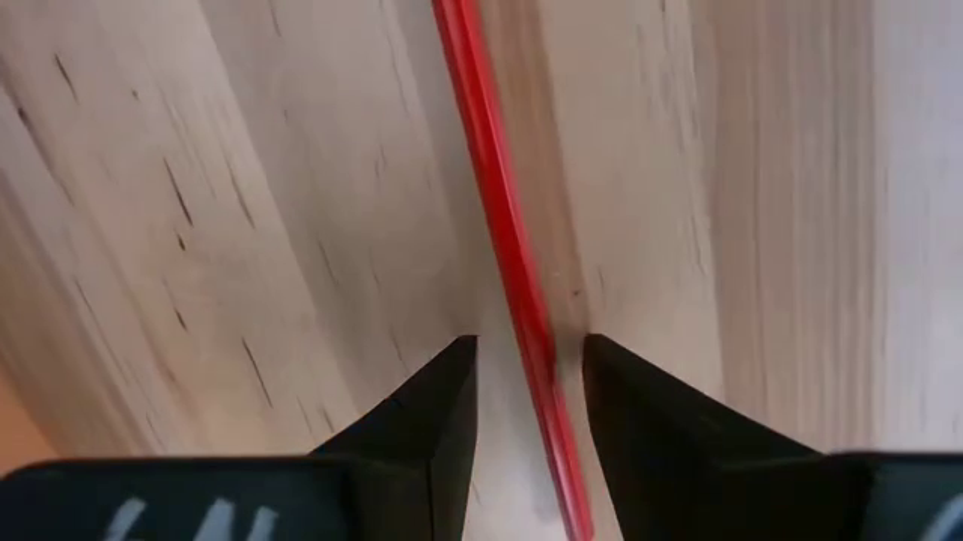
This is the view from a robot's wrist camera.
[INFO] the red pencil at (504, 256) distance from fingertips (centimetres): 2.3
